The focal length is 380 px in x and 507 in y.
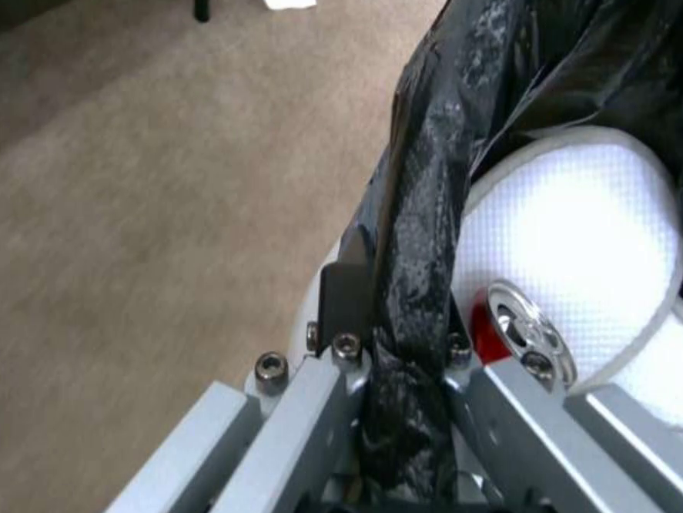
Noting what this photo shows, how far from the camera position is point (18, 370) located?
363 millimetres

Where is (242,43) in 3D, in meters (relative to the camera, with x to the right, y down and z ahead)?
(-0.167, -0.267, 0.630)

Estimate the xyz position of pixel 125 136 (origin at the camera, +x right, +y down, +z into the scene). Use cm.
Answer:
(-28.3, -11.8, 49.1)

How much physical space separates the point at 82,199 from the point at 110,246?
0.189 ft

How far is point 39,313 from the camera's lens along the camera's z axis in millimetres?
387

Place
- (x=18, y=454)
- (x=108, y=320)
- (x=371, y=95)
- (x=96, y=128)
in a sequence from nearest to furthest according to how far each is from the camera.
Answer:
(x=18, y=454), (x=108, y=320), (x=96, y=128), (x=371, y=95)

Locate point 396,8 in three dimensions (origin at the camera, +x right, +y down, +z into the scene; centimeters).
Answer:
(11.8, -40.3, 81.8)

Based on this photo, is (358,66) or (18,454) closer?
(18,454)

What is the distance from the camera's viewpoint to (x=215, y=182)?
51.5cm

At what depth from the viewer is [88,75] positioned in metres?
0.503

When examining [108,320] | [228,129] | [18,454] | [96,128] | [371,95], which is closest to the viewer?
[18,454]

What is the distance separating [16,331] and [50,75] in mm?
260

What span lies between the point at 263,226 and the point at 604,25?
421 mm

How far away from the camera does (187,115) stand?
0.538 meters

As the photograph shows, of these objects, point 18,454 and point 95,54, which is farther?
point 95,54

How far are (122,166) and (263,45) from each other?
29.2cm

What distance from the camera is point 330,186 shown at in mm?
582

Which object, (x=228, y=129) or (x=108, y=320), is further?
(x=228, y=129)

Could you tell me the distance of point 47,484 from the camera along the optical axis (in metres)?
0.341

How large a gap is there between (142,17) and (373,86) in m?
0.385

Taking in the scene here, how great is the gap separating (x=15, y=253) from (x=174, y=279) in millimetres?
158

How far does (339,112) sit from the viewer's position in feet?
2.126

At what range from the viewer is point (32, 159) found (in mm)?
438
